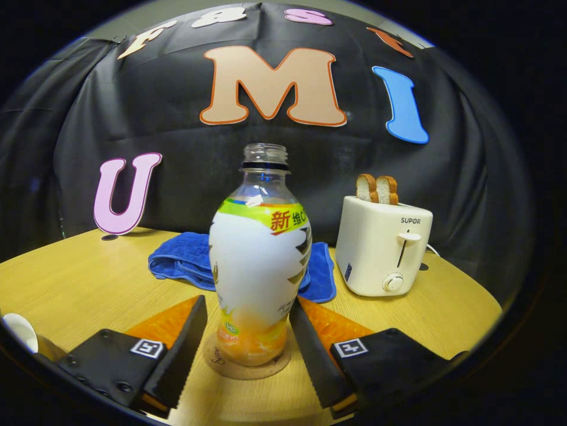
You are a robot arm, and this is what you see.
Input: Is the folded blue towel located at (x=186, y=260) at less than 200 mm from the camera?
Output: no
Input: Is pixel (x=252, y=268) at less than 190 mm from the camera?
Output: yes
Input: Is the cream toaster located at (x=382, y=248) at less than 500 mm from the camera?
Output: yes
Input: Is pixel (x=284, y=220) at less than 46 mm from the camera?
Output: no
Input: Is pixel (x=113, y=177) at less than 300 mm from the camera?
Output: no
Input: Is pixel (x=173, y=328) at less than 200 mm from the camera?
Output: yes
